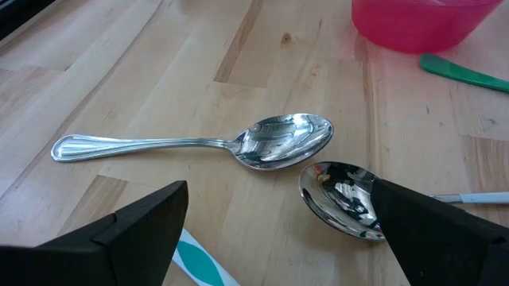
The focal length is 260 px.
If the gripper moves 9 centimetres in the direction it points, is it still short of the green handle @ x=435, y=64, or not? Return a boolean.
True
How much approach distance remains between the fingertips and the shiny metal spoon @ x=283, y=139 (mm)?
Approximately 48 millimetres
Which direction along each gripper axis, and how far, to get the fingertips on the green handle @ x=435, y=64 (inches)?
5 inches to the right, then 2 inches up, then 5 inches forward
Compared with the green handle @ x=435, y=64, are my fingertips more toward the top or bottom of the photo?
Bottom
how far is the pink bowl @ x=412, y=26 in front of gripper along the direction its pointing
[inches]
Approximately 5 inches
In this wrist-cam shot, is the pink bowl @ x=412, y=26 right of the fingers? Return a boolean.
True
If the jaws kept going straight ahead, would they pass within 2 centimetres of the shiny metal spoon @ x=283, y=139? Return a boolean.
True
